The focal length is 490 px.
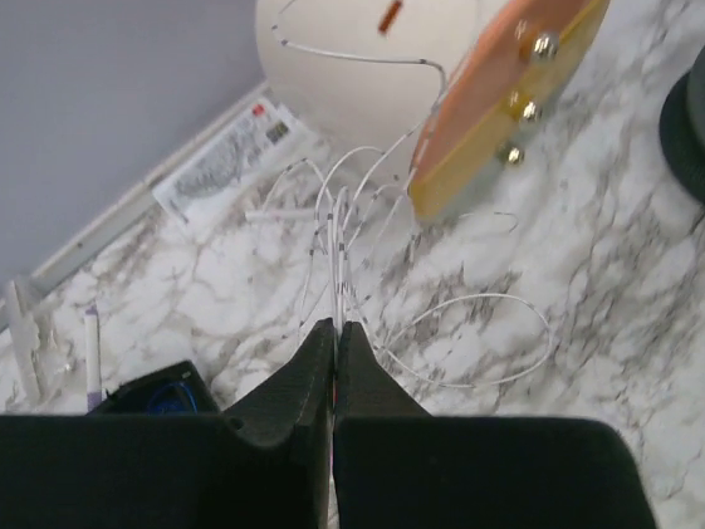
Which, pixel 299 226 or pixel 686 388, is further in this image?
pixel 299 226

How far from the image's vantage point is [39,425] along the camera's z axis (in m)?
0.034

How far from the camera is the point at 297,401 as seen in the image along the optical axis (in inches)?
3.37

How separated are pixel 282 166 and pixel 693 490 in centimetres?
50.7

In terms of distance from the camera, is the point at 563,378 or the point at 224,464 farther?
the point at 563,378

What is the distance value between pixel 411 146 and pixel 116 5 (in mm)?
287

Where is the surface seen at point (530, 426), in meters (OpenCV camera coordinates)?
(0.012, 0.011, 0.033)

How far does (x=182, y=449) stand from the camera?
0.032m

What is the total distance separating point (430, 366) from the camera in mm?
481

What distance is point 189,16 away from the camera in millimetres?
461

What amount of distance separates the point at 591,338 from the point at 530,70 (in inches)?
10.11

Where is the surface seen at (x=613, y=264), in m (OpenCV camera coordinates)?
(0.254, 0.000, 0.471)

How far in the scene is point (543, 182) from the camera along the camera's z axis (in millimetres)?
503

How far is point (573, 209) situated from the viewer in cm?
49.1

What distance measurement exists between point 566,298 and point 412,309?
149mm

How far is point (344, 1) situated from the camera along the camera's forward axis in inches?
12.34

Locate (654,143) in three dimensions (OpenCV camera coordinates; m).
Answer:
(0.306, -0.123, 0.491)

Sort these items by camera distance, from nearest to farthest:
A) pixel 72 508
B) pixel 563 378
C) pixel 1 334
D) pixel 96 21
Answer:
pixel 72 508 < pixel 96 21 < pixel 563 378 < pixel 1 334

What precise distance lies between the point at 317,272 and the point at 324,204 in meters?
0.075

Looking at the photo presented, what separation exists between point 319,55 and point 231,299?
288 mm

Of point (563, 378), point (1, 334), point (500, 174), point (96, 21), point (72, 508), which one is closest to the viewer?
point (72, 508)

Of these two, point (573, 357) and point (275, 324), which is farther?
point (275, 324)

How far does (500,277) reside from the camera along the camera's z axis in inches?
19.23
